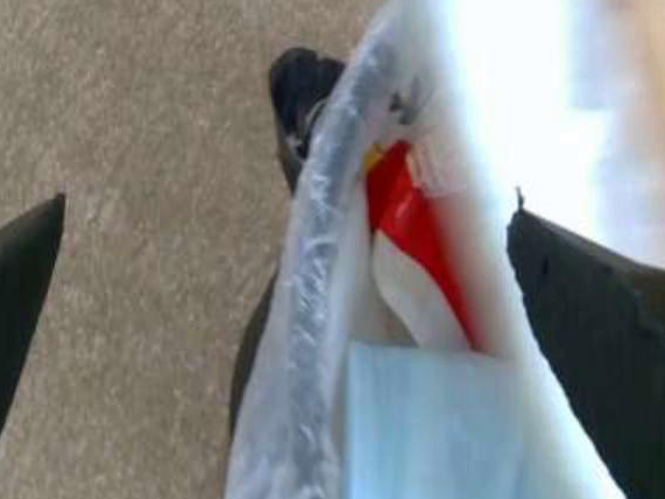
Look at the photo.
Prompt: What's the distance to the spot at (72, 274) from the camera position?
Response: The camera is 37.7 cm from the spot at (72, 274).

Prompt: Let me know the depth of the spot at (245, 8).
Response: Its depth is about 45.7 cm.

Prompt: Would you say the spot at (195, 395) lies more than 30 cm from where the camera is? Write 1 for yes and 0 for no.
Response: 1

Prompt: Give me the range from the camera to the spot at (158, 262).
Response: About 39.8 cm from the camera.

